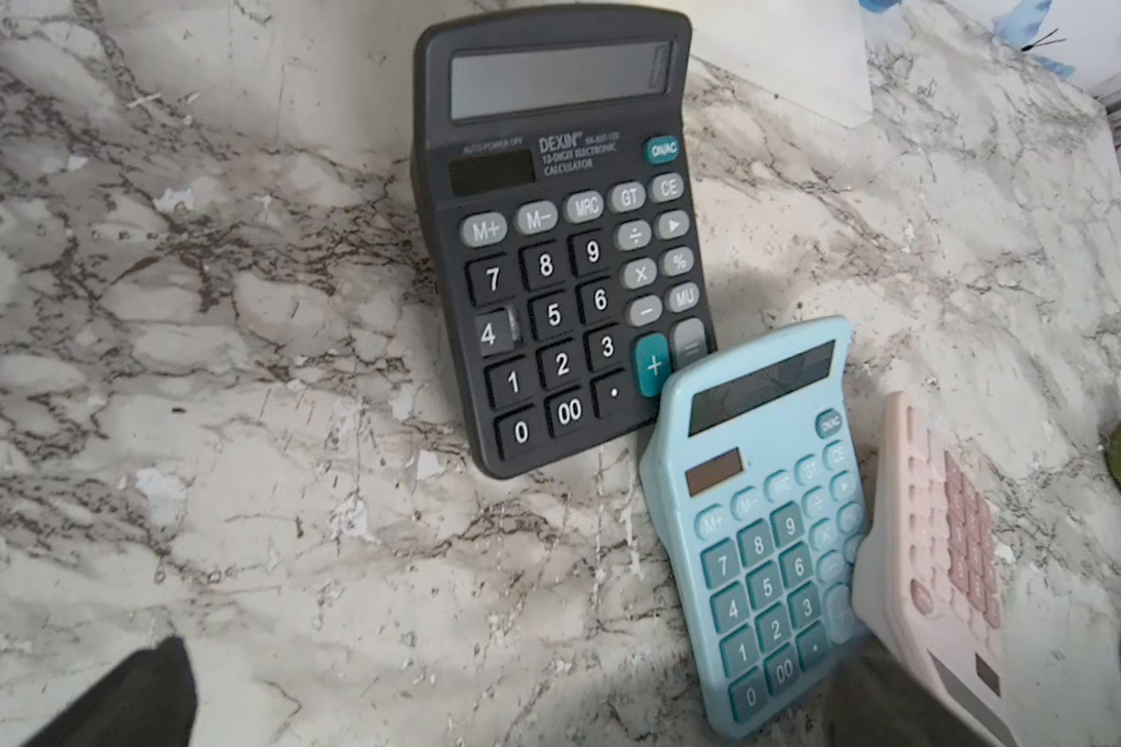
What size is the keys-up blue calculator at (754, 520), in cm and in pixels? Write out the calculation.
Actual size ~ 14.6 cm
Endpoints: (741, 346), (770, 717)
Size in pixels = sqrt((770 - 741)**2 + (717 - 346)**2) = 372 px
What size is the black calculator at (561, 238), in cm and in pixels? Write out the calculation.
Actual size ~ 14.7 cm
Endpoints: (543, 7), (578, 451)
Size in pixels = sqrt((578 - 543)**2 + (451 - 7)**2) = 445 px
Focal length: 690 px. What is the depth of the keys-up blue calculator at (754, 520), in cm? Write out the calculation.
Distance from the camera = focal length * actual size / size in pixels = 690 * 14.6 / 372 = 27.1 cm
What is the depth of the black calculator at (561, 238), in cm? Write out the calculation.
Distance from the camera = focal length * actual size / size in pixels = 690 * 14.7 / 445 = 22.8 cm
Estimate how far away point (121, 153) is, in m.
0.23
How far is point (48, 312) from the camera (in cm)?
20.8
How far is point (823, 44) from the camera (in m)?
0.42
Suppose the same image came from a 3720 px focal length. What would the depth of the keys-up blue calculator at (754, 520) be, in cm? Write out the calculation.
Distance from the camera = focal length * actual size / size in pixels = 3720 * 14.6 / 372 = 146.0 cm
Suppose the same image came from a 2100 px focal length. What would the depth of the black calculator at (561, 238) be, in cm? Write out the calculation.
Distance from the camera = focal length * actual size / size in pixels = 2100 * 14.7 / 445 = 69.4 cm
